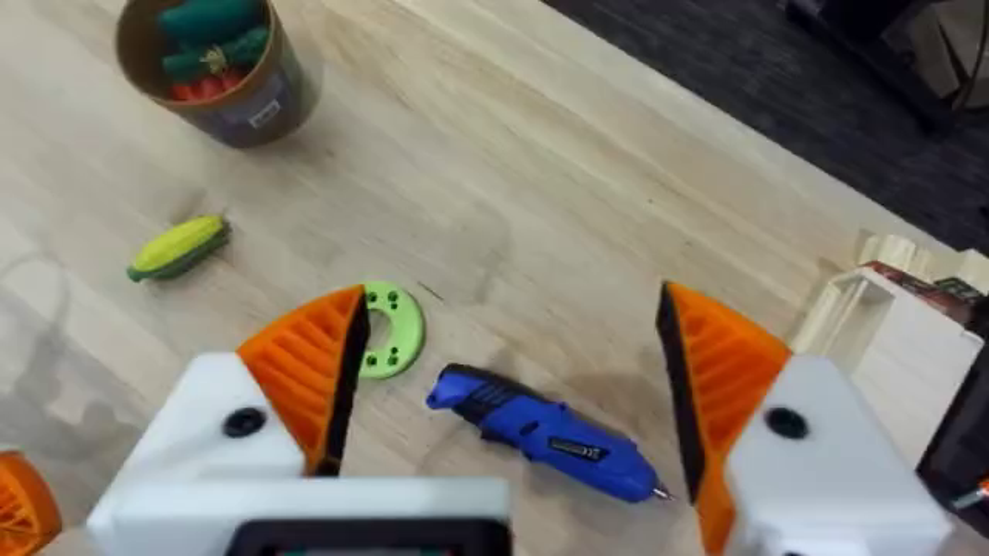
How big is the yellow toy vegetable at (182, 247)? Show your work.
Real span ~ 9.6 cm
Opposite edges: (132, 279), (225, 221)
Span in pixels = sqrt((225 - 132)**2 + (279 - 221)**2) = 110 px
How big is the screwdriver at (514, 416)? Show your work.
Real span ~ 20.3 cm
Opposite edges: (436, 381), (660, 482)
Span in pixels = sqrt((660 - 436)**2 + (482 - 381)**2) = 246 px
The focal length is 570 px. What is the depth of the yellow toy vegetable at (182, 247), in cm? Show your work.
Depth = focal length * real span / span in pixels = 570 * 9.6 / 110 = 49.7 cm
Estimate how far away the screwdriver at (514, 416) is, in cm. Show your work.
Depth = focal length * real span / span in pixels = 570 * 20.3 / 246 = 47.0 cm
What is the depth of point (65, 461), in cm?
51.0
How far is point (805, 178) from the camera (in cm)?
55.4
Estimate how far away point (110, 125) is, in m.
0.577
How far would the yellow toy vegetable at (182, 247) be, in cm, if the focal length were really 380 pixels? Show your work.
Depth = focal length * real span / span in pixels = 380 * 9.6 / 110 = 33.2 cm
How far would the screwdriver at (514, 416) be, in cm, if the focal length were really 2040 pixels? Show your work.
Depth = focal length * real span / span in pixels = 2040 * 20.3 / 246 = 168.3 cm
